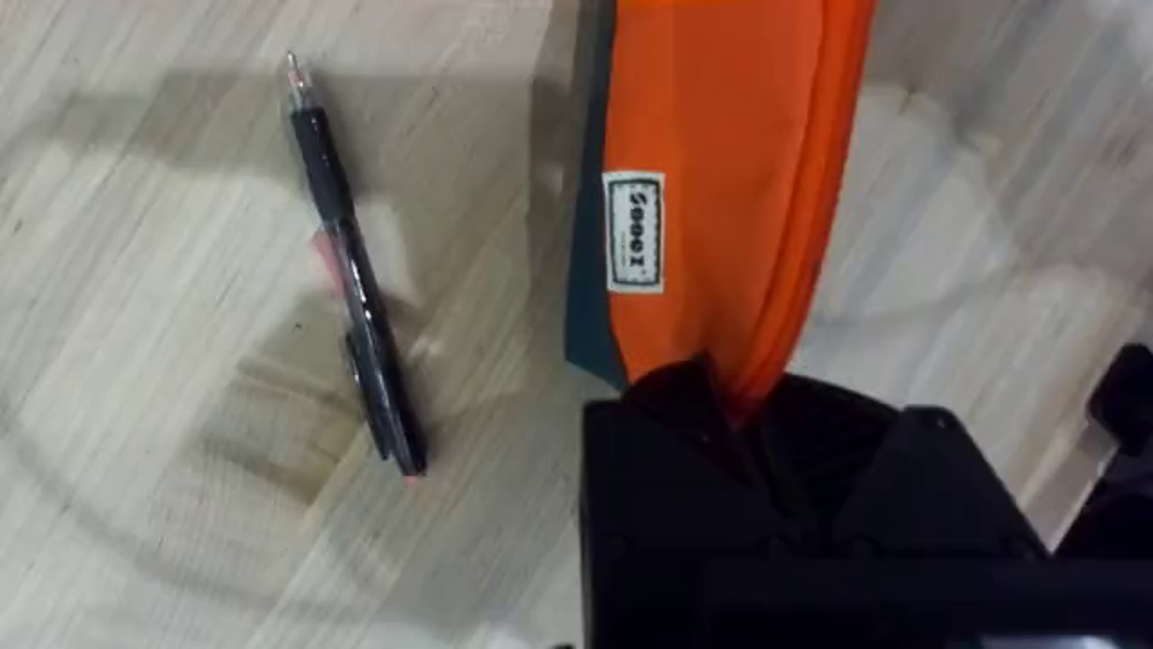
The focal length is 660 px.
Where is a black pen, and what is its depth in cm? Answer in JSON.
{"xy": [352, 287], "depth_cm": 22.1}
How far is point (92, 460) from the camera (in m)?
0.212
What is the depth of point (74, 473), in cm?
21.1
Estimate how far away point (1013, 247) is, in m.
0.317
